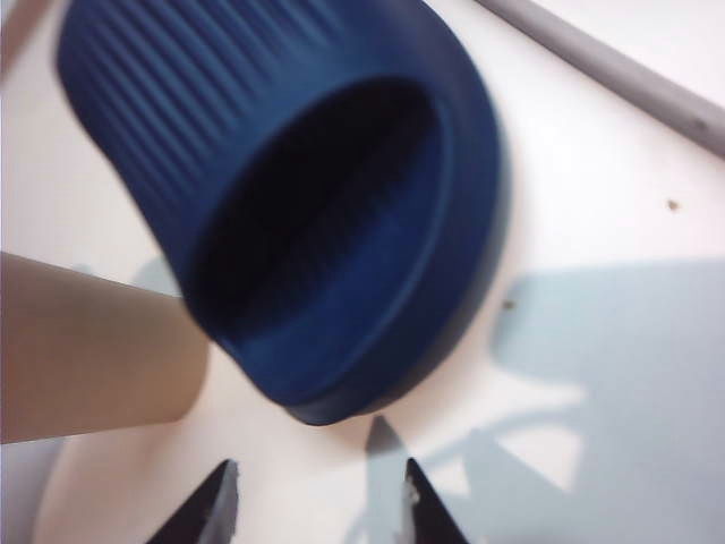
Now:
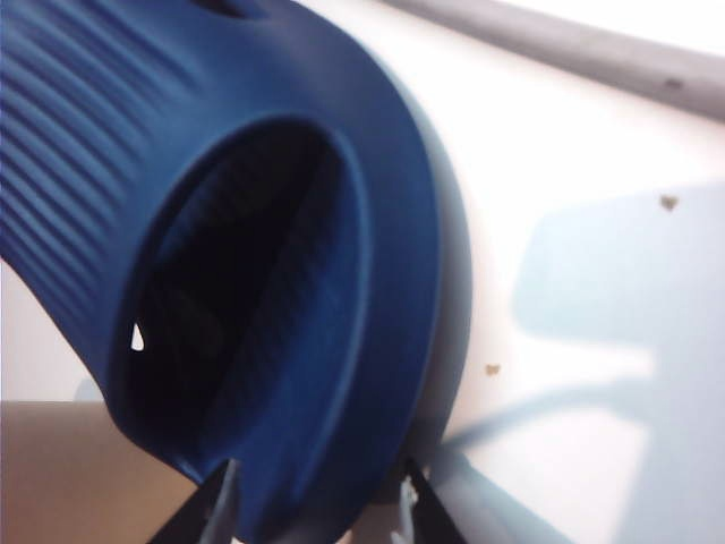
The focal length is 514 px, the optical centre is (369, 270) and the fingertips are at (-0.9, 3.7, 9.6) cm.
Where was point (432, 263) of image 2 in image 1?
[489, 218]
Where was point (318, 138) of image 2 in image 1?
[418, 99]
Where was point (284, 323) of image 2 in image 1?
[338, 242]
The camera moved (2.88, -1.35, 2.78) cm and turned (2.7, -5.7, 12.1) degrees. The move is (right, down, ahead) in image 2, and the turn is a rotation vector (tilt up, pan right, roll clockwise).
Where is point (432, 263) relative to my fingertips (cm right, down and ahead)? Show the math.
In image 1: (489, 218)
Lens distortion: small
Corrected for the turn = (489, 218) rotated by (-2.7, 5.7, -12.1) degrees = (532, 211)
Disparity in x = 532 - 432 = 100 px
Pixels from centre = 532 - 369 = 163 px
Depth = (focal length × move right - pixels from centre × move ahead) / disparity = (514 × 2.88 - 163 × 2.78) / 100 = (1480.32 - 453.14) / 100 = 1027.18 / 100 = 10.3 cm
Right of the camera = (x - centre x) × depth / focal length = (432 - 369) × 10.3 / 514 = 1.3 cm
Down from the camera = (y - centre y) × depth / focal length = (263 - 270) × 10.3 / 514 = -0.1 cm
Offset = (right, down, depth) - fingertips = (1.3, -0.1, 10.3) - (-0.9, 3.7, 9.6) = (2.2, -3.8, 0.7) cm
Between the fingers? no
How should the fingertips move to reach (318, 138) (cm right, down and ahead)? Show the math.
In image 1: (418, 99)
Lens distortion: small
Corrected for the turn = (418, 99) rotated by (-2.7, 5.7, -12.1) degrees = (434, 112)
Disparity in x = 434 - 318 = 116 px
Pixels from centre = 434 - 369 = 65 px
Depth = (focal length × move right - pixels from centre × move ahead) / disparity = (514 × 2.88 - 65 × 2.78) / 116 = (1480.32 - 180.7) / 116 = 1299.62 / 116 = 11.2 cm
Right of the camera = (x - centre x) × depth / focal length = (318 - 369) × 11.2 / 514 = -1.1 cm
Down from the camera = (y - centre y) × depth / focal length = (138 - 270) × 11.2 / 514 = -2.9 cm
Offset = (right, down, depth) - fingertips = (-1.1, -2.9, 11.2) - (-0.9, 3.7, 9.6) = (-0.2, -6.6, 1.6) cm
Between the fingers? no
